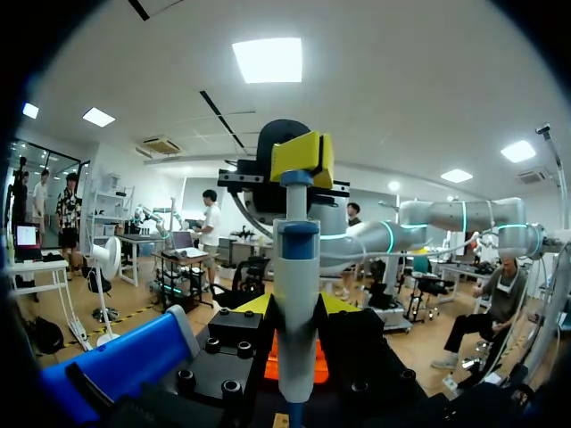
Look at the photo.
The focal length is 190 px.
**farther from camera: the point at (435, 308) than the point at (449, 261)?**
Nope

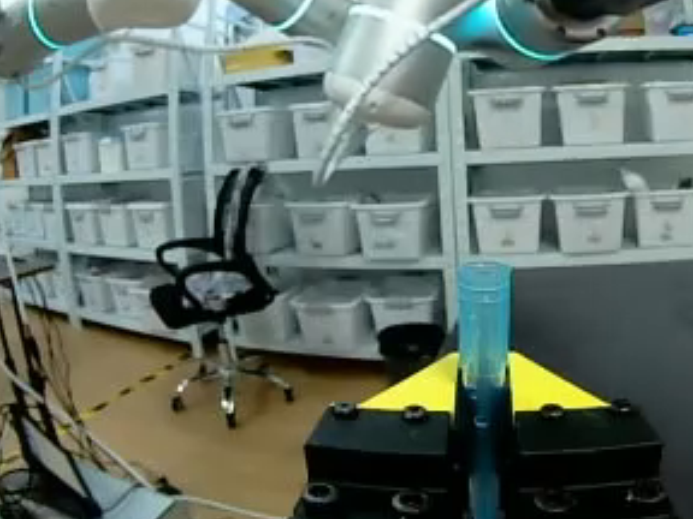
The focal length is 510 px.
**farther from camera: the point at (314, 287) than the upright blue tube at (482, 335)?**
Yep

